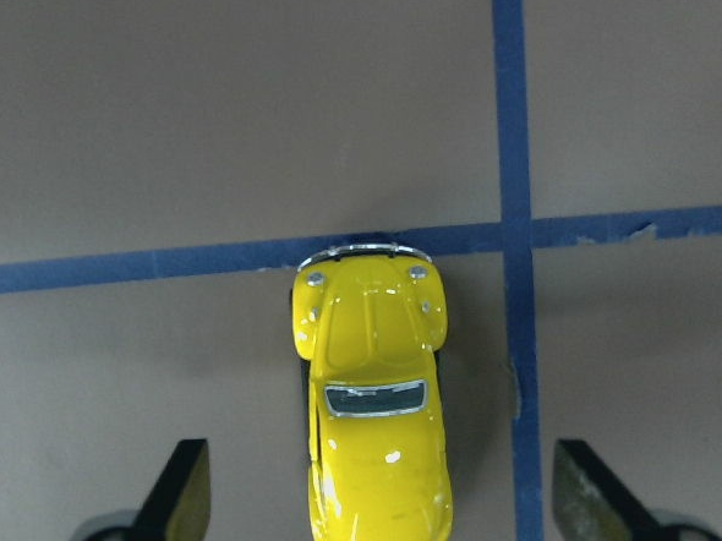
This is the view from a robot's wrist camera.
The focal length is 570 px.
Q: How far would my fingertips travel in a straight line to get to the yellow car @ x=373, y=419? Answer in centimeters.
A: Close to 0.9 cm.
